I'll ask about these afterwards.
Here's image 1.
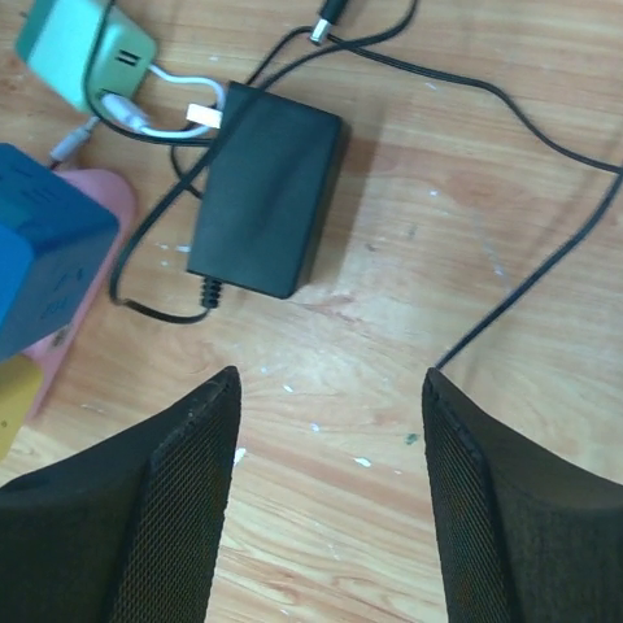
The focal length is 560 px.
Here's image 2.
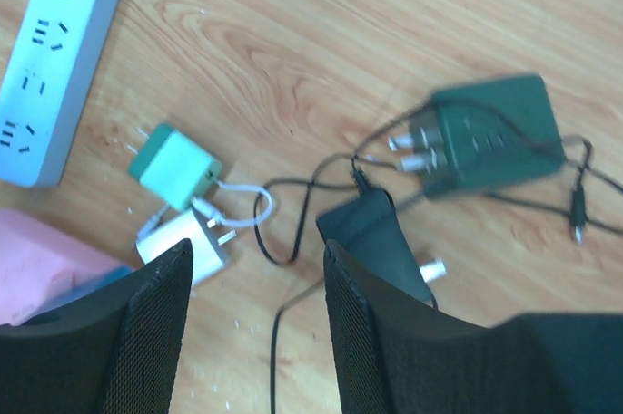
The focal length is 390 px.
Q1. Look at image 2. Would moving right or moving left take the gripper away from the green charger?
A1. right

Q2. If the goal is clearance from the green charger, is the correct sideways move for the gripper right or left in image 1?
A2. right

